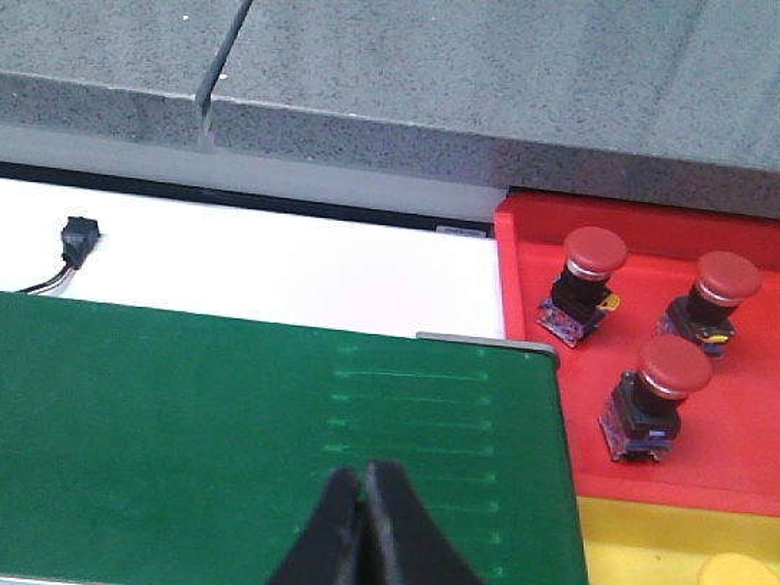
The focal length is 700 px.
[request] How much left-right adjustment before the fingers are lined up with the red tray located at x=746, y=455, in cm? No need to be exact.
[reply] Around 23 centimeters to the right.
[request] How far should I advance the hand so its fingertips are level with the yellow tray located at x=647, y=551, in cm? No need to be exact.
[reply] Roughly 22 centimeters ahead of the tips.
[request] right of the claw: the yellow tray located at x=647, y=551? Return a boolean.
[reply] True
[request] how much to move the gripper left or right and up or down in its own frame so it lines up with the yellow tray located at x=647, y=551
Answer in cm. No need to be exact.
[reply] To line the gripper up with the yellow tray located at x=647, y=551 in its own frame, it should move 15 centimeters to the right and 18 centimeters down.
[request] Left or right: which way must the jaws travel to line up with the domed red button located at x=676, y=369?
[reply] Going by the photo, right.
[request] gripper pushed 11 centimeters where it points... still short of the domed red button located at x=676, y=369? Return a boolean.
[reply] True
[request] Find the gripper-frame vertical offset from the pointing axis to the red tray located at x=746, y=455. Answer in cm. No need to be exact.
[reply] The up/down move of the end effector in its own frame that lines it up with the red tray located at x=746, y=455 is 15 centimeters down.
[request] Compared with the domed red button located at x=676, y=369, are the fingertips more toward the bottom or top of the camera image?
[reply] The fingertips are nearer the bottom of the camera image than the domed red button located at x=676, y=369.
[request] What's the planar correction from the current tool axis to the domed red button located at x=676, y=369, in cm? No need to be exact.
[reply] Move the gripper 16 centimeters to the right and 8 centimeters down.
